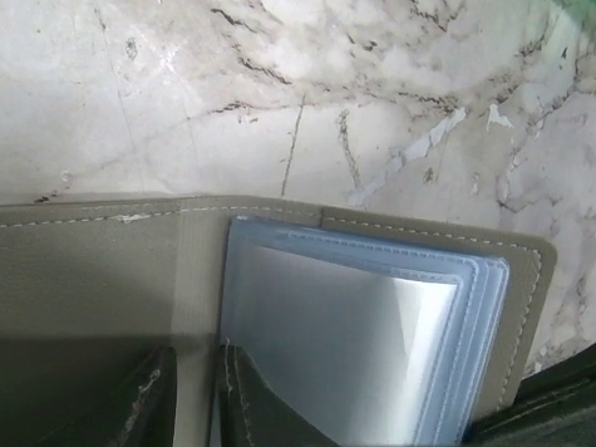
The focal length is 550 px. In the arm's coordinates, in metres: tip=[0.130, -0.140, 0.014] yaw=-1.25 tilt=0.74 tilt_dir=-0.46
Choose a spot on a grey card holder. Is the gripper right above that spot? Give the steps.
Grey card holder: at (74, 284)
Going straight down, the gripper lands at: (189, 348)
Error right in the image: about -0.030 m
Error up in the image: about 0.026 m
Image right, in the arm's axes = (cos(yaw), sin(yaw)) = (cos(-1.25), sin(-1.25)) = (0.315, -0.949)
Image up, in the arm's axes = (-sin(yaw), cos(yaw)) = (0.949, 0.315)
Move = error right * image right + error up * image up = -0.030 * (0.315, -0.949) + 0.026 * (0.949, 0.315) = (0.015, 0.037) m
Goal = tip + move = (0.130, -0.140) + (0.015, 0.037) = (0.145, -0.103) m
Length of the move = sqrt(0.015^2 + 0.037^2) = 0.040 m
Lined up (within 0.02 m)? 0.040 >= 0.02, so no
